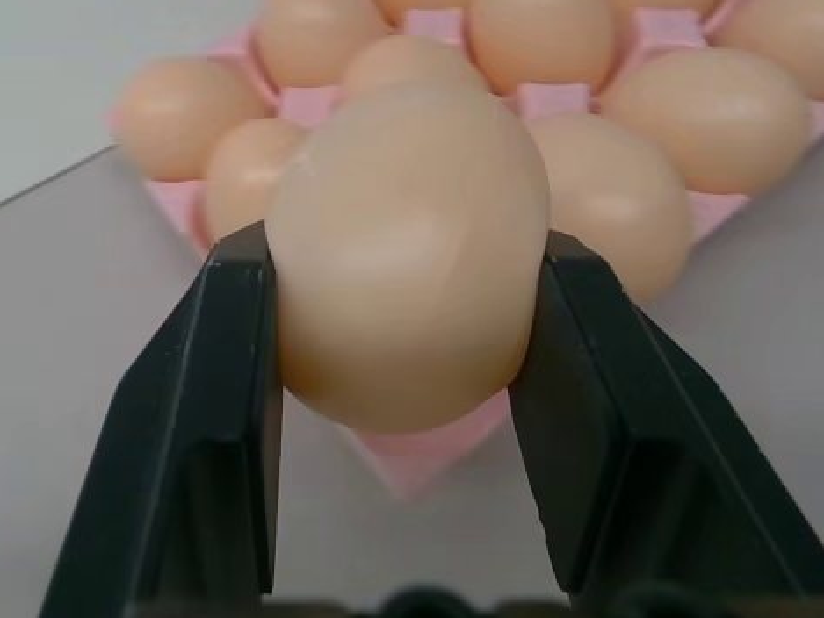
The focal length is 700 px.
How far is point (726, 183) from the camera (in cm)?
15.5
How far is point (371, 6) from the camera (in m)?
0.200
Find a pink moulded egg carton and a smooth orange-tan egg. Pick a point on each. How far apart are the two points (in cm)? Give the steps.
Pink moulded egg carton: pixel (408, 462), depth ≈ 11.5 cm
Smooth orange-tan egg: pixel (181, 102), depth ≈ 17.7 cm
Gap in the image plane ≈ 8.5 cm
Depth gap = 17.7 - 11.5 = 6.2 cm
Total distance = sqrt(gap in the image plane^2 + depth gap^2) = sqrt(8.5^2 + 6.2^2) = 10.5 cm
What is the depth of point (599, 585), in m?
0.071
